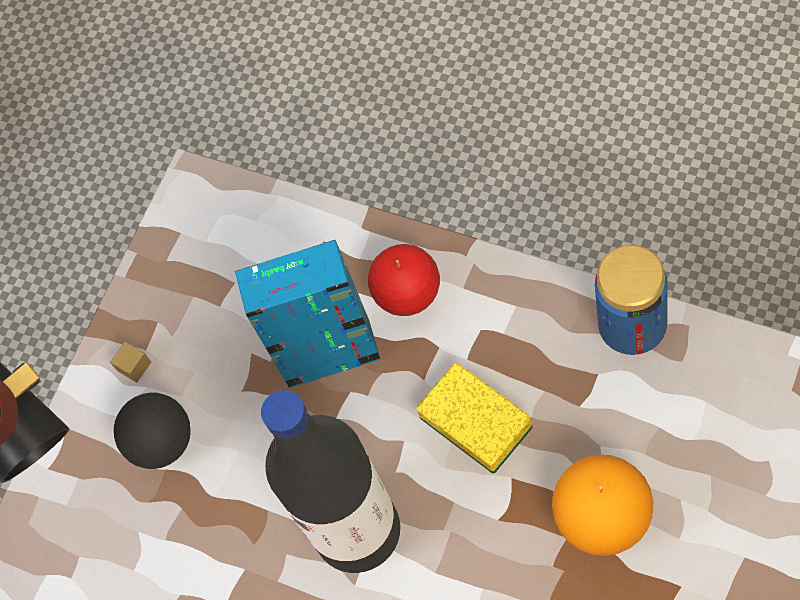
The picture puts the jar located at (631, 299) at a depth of 1.31 m.
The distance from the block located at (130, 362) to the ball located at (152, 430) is 0.10 m.
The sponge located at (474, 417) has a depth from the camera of 1.38 m.
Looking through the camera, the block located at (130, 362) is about 1.45 m away.
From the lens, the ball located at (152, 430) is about 1.38 m away.
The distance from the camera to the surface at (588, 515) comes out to 1.28 m.
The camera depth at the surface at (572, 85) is 2.36 m.
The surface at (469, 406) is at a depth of 1.38 m.
